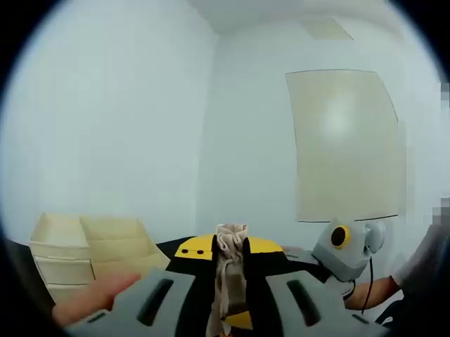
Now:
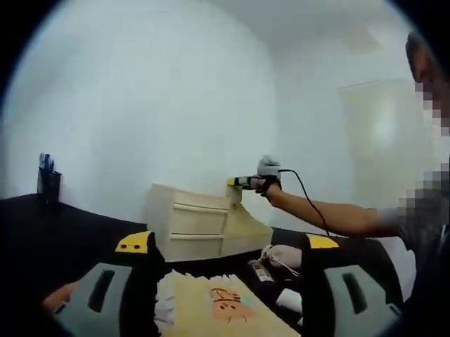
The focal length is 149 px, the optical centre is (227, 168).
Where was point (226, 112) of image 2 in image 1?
[130, 106]
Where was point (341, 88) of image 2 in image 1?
[288, 72]
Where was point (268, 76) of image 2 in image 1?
[201, 59]
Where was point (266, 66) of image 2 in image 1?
[202, 48]
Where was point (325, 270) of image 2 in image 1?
on the gripper
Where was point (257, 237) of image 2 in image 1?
hidden
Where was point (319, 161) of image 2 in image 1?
[251, 161]
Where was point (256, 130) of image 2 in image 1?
[171, 124]
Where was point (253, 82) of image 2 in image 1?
[177, 66]
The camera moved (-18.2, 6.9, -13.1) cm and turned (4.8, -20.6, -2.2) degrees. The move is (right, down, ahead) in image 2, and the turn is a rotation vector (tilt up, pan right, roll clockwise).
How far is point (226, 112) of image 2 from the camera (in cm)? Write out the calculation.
Same point in image 1: (130, 106)
Lens distortion: too large to triangulate
Estimated depth ~ 72.4 cm
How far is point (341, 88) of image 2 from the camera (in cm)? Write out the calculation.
Same point in image 1: (288, 72)
Lens distortion: too large to triangulate
Estimated depth ~ 66.5 cm
